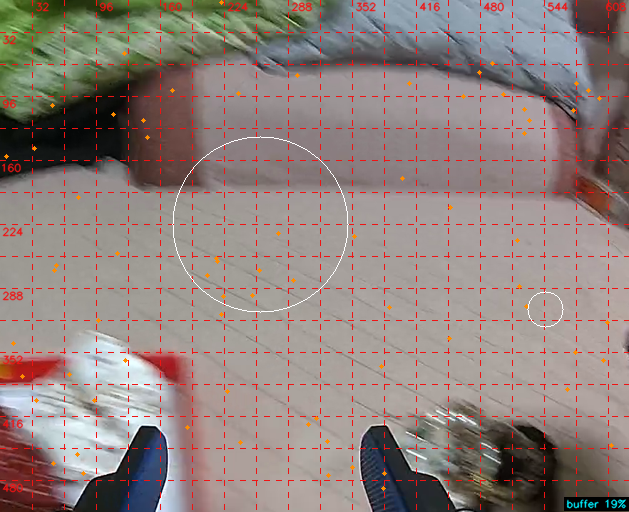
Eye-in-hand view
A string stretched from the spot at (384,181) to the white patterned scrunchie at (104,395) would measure 546mm.
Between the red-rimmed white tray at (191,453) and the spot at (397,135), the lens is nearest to the red-rimmed white tray at (191,453).
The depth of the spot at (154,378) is 208mm.
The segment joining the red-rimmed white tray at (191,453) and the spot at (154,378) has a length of 49mm.
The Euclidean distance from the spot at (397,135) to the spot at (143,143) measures 370mm.
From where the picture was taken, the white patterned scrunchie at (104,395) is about 194mm away.
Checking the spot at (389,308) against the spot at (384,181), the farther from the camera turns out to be the spot at (384,181).
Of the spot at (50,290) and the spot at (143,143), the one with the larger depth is the spot at (143,143).
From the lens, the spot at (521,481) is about 229mm away.
